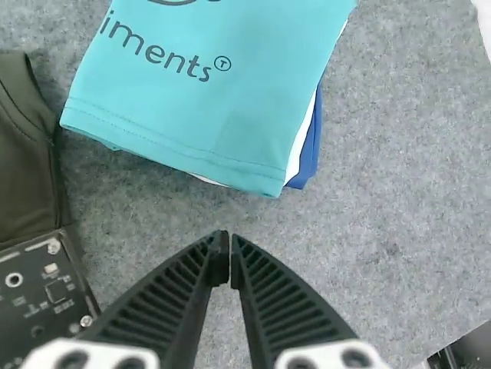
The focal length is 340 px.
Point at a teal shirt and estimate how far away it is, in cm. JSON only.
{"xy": [215, 85], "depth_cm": 22.7}
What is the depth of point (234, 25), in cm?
23.6
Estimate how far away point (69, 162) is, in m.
0.247
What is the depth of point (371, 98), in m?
0.327
